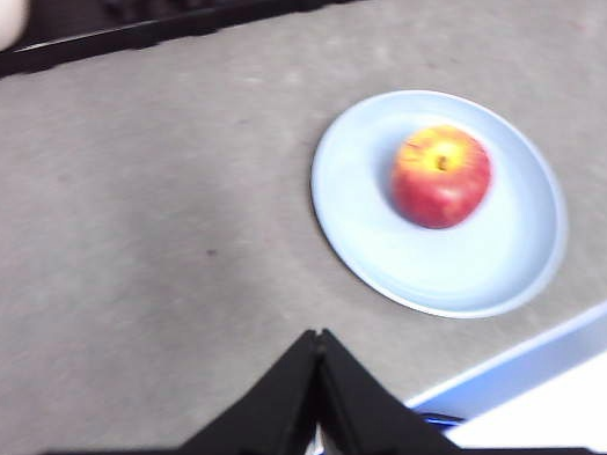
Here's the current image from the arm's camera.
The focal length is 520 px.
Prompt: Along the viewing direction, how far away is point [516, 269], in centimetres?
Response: 39.9 cm.

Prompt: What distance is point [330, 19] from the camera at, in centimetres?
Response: 50.2 cm.

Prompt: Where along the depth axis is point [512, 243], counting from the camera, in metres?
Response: 0.412 m.

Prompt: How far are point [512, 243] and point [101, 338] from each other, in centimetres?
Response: 31.0 cm.

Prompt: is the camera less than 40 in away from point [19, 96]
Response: Yes.

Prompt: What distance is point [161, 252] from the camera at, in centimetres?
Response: 38.0 cm.

